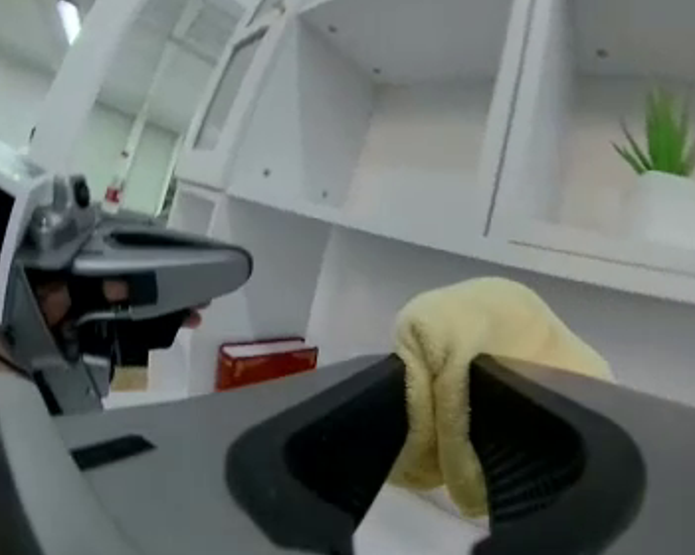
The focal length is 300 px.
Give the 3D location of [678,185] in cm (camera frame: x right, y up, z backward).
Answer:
(18.7, 4.4, -9.8)

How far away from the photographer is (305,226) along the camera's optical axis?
0.563m

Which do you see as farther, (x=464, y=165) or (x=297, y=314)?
(x=297, y=314)

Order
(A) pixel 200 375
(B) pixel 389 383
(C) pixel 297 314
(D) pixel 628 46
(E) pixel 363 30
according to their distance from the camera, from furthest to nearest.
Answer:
(C) pixel 297 314 → (A) pixel 200 375 → (E) pixel 363 30 → (D) pixel 628 46 → (B) pixel 389 383

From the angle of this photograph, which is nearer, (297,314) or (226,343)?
(226,343)

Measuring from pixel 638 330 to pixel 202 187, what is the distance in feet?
2.284

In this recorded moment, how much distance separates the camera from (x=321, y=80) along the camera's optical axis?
0.480 metres

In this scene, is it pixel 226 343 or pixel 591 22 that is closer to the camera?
pixel 591 22

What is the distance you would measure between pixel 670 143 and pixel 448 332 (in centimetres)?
19.4

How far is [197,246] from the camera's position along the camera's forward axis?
20.4 cm

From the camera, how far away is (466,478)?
98mm

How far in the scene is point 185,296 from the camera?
0.572 ft

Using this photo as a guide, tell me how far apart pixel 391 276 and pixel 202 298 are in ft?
1.311

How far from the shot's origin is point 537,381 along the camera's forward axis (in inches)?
2.98

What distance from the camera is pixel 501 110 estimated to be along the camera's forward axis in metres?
0.166

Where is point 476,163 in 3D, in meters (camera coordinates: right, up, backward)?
(0.199, 0.179, -0.419)

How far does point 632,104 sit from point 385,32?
1.319 feet

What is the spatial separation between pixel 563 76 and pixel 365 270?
46.8 cm

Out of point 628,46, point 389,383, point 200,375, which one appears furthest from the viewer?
point 200,375

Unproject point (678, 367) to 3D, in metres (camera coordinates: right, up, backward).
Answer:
(0.383, -0.142, -0.227)

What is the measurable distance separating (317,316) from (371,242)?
0.211m

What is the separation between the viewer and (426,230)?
207 mm

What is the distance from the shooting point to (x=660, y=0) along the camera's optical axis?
0.105m
